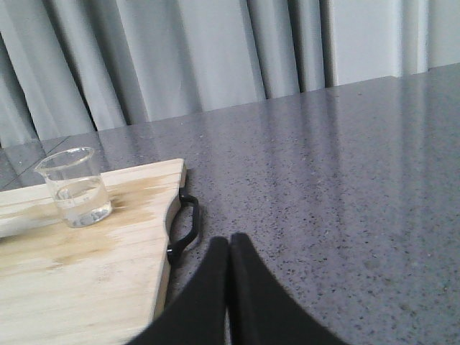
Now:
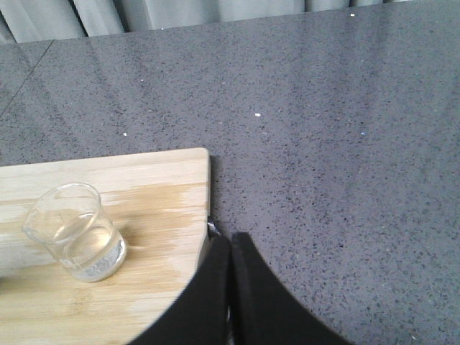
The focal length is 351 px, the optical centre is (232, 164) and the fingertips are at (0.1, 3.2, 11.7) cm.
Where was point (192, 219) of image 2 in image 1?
[167, 189]
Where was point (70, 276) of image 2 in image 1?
[65, 227]
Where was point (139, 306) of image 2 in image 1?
[117, 232]
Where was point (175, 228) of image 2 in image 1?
[152, 195]
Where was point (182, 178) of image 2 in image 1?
[161, 173]
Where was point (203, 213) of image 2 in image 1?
[176, 185]
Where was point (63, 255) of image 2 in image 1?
[63, 196]
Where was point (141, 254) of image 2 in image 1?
[123, 209]
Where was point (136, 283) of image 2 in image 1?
[117, 222]
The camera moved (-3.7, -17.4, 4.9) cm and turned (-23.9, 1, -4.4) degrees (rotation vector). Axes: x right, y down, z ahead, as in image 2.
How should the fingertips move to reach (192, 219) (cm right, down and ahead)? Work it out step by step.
In image 1: (167, 189)
Lens distortion: small
Without the rotation = (167, 189) rotated by (23.9, -1, 4.4) degrees = (160, 32)
Shift in y = 32 - 219 = -187 px
Pixels from centre = 32 - 164 = -132 px
Depth = (focal length * move down - pixels from centre * move ahead) / shift = (351 * (-17.4) - (-132) * 4.9) / (-187) = (-6107.4 - (-646.8)) / (-187) = -5460.6 / (-187) = 29.2 cm
Right of the camera = (x - centre x) * depth / focal length = (192 - 232) * 29.2 / 351 = -3.3 cm
Down from the camera = (y - centre y) * depth / focal length = (219 - 164) * 29.2 / 351 = 4.6 cm
Offset = (right, down, depth) - fingertips = (-3.3, 4.6, 29.2) - (0.1, 3.2, 11.7) = (-3.4, 1.4, 17.5) cm
Is that point where the fingertips would close? no
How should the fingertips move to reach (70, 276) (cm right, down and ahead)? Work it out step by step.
In image 1: (65, 227)
Lens distortion: small
Without the rotation = (65, 227) rotated by (23.9, -1, 4.4) degrees = (55, 64)
Shift in y = 64 - 276 = -212 px
Pixels from centre = 64 - 164 = -100 px
Depth = (focal length * move down - pixels from centre * move ahead) / shift = (351 * (-17.4) - (-100) * 4.9) / (-212) = (-6107.4 - (-490)) / (-212) = -5617.4 / (-212) = 26.5 cm
Right of the camera: about -12.1 cm
Down from the camera: about 8.3 cm
Offset = (right, down, depth) - fingertips = (-12.1, 8.3, 26.5) - (0.1, 3.2, 11.7) = (-12.2, 5.1, 14.8) cm
Is that point where the fingertips would close? no
